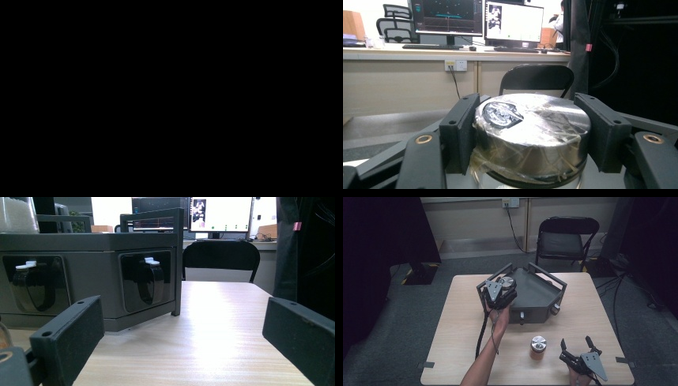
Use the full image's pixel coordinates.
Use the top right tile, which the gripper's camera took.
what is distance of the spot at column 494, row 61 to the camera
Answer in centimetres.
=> 151.9cm
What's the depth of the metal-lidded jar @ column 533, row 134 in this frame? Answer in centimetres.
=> 7.0cm
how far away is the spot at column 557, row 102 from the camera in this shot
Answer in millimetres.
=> 100mm
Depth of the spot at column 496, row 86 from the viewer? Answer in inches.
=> 63.5in
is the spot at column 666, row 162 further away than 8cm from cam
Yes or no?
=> No
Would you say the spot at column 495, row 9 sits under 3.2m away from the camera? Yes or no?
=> Yes
